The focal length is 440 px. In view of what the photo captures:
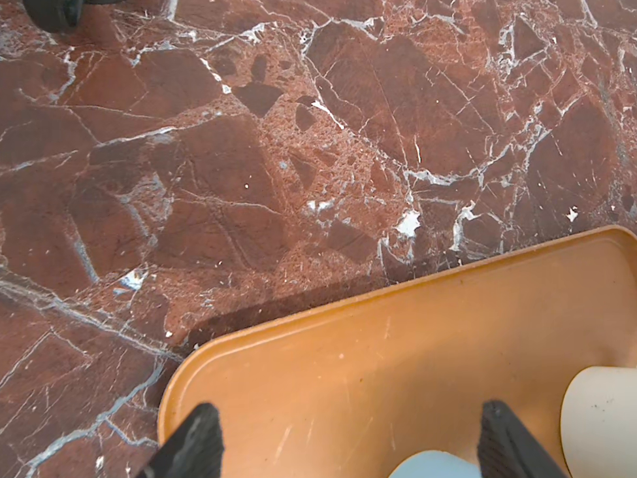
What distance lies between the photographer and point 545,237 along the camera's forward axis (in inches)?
13.39

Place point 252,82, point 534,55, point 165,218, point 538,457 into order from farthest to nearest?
point 534,55 > point 252,82 > point 165,218 > point 538,457

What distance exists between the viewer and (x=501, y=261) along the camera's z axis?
12.49 inches

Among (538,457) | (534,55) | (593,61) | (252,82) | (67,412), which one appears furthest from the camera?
(593,61)

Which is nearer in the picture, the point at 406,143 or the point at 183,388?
the point at 183,388

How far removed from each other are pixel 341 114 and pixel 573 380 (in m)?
0.244

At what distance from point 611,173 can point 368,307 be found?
27.4 centimetres

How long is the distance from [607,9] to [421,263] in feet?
1.207

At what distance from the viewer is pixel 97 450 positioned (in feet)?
0.757

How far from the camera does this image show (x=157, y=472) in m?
0.080

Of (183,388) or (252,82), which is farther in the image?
(252,82)

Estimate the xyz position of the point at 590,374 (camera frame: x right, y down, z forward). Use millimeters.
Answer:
(194, 88, 312)

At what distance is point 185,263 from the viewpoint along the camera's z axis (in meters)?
0.256

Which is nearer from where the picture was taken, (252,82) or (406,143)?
(252,82)

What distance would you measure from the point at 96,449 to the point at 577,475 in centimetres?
28.9

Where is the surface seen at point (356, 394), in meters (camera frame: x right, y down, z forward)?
(0.023, 0.082, 0.269)

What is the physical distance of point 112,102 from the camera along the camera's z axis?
25.8 centimetres

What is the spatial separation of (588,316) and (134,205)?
32.9cm

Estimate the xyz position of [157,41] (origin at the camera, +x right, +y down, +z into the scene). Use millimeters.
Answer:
(-101, -117, 273)

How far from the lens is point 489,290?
0.310 metres

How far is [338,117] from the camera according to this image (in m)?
0.302

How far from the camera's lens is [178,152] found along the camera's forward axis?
10.43 inches
